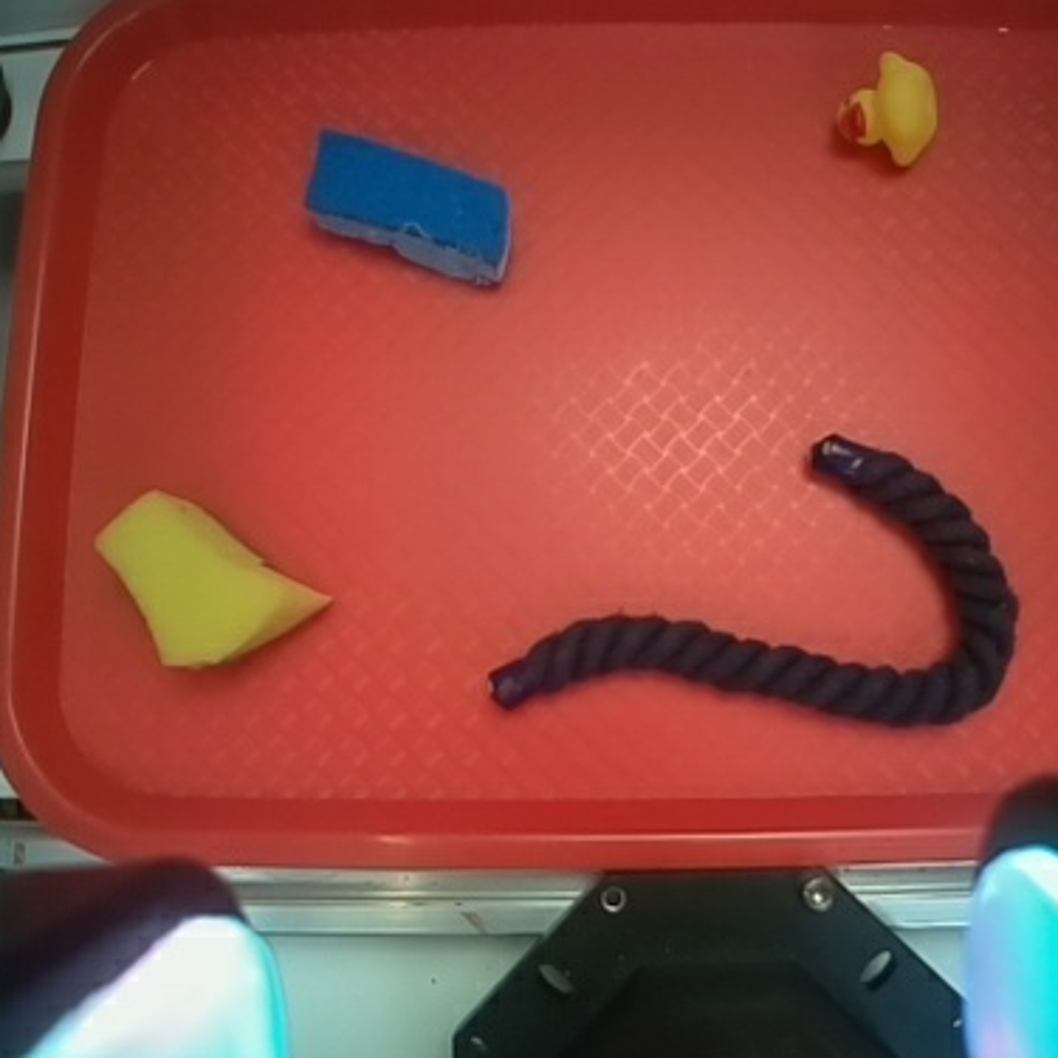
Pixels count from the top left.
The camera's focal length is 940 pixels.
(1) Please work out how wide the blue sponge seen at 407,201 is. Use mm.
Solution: 30 mm
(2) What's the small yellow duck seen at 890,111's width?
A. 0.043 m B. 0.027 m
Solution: B.
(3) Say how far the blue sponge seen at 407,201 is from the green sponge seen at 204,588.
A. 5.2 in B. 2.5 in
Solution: A.
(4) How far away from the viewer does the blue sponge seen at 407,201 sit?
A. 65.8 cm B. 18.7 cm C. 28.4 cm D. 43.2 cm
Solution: C.
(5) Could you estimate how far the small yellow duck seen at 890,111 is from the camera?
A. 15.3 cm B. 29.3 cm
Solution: B.
